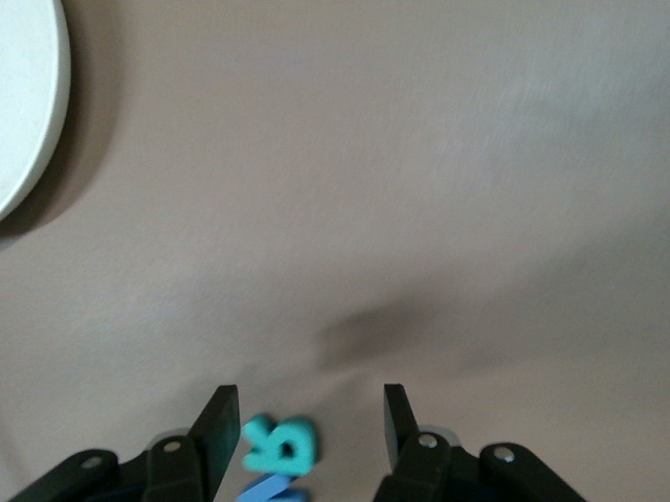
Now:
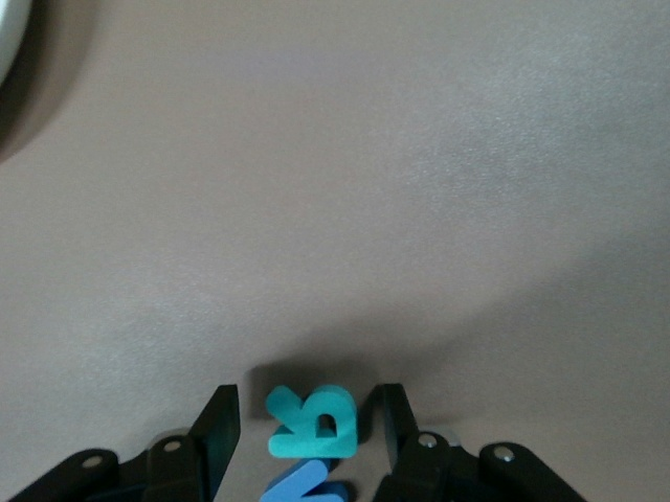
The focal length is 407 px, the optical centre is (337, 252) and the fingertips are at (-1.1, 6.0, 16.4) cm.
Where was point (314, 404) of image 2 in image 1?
[279, 434]
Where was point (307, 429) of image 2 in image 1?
[271, 452]
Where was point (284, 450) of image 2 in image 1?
[253, 466]
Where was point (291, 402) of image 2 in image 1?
[259, 432]
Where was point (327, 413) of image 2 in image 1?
[288, 442]
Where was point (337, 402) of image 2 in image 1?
[297, 434]
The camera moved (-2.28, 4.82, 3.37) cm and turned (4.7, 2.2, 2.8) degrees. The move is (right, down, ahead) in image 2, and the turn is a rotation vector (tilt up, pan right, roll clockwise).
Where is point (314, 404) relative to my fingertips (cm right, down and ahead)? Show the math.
In image 1: (279, 434)
Lens distortion: small
Without the rotation = (279, 434) rotated by (-4.7, -2.2, -2.8) degrees = (270, 480)
Shift in y = 480 - 404 = 76 px
Pixels from centre = 480 - 252 = 228 px
Depth = (focal length * move down - pixels from centre * move ahead) / shift = (407 * 4.82 - 228 * 3.37) / 76 = (1961.74 - 768.36) / 76 = 1193.38 / 76 = 15.7 cm
Right of the camera = (x - centre x) * depth / focal length = (314 - 337) * 15.7 / 407 = -0.9 cm
Down from the camera = (y - centre y) * depth / focal length = (404 - 252) * 15.7 / 407 = 5.9 cm
From the fingertips = (right, down, depth) - fingertips = (-0.9, 5.9, 15.7) - (-1.1, 6.0, 16.4) = (0.2, -0.1, -0.7) cm
If I closed now, would that point be between the fingertips? yes
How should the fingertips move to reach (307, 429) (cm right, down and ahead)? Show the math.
In image 1: (271, 452)
Lens distortion: small
Without the rotation = (271, 452) rotated by (-4.7, -2.2, -2.8) degrees = (263, 500)
Shift in y = 500 - 429 = 71 px
Pixels from centre = 500 - 252 = 248 px
Depth = (focal length * move down - pixels from centre * move ahead) / shift = (407 * 4.82 - 248 * 3.37) / 71 = (1961.74 - 835.76) / 71 = 1125.98 / 71 = 15.9 cm
Right of the camera = (x - centre x) * depth / focal length = (307 - 337) * 15.9 / 407 = -1.2 cm
Down from the camera = (y - centre y) * depth / focal length = (429 - 252) * 15.9 / 407 = 6.9 cm
From the fingertips = (right, down, depth) - fingertips = (-1.2, 6.9, 15.9) - (-1.1, 6.0, 16.4) = (-0.1, 0.9, -0.5) cm
If I closed now, would that point be between the fingertips? yes
